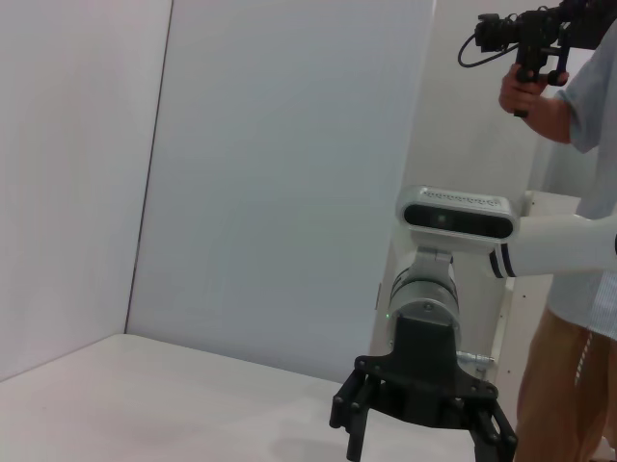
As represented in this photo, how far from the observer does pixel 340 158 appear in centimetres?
88.0

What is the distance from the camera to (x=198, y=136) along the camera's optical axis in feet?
3.000

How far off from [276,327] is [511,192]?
3.758 feet

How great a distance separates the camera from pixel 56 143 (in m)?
0.685

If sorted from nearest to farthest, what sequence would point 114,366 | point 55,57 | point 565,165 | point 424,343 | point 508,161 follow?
point 424,343
point 55,57
point 114,366
point 508,161
point 565,165

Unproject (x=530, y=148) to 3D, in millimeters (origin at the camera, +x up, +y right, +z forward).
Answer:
(257, 686, 1779)

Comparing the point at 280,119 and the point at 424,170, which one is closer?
the point at 280,119

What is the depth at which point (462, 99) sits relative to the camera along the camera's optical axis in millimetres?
1789

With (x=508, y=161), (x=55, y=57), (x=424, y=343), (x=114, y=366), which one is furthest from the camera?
(x=508, y=161)

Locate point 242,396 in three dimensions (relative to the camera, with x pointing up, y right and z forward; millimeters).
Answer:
(-209, -77, 759)

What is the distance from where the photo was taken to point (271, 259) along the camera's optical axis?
0.903m

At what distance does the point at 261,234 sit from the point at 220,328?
0.535ft

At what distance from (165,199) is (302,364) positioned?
335 millimetres

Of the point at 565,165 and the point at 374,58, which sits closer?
the point at 374,58

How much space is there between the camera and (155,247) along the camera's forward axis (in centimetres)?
93.3

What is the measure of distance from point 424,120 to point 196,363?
120.7 cm

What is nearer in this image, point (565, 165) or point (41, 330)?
point (41, 330)

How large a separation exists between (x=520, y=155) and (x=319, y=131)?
1.102 metres

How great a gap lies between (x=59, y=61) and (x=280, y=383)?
1.635 feet

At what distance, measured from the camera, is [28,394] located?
0.650m

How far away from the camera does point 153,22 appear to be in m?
0.862

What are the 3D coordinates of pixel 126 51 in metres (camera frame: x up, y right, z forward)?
(0.248, -0.238, 0.803)

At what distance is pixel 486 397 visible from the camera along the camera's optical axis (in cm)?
41.4
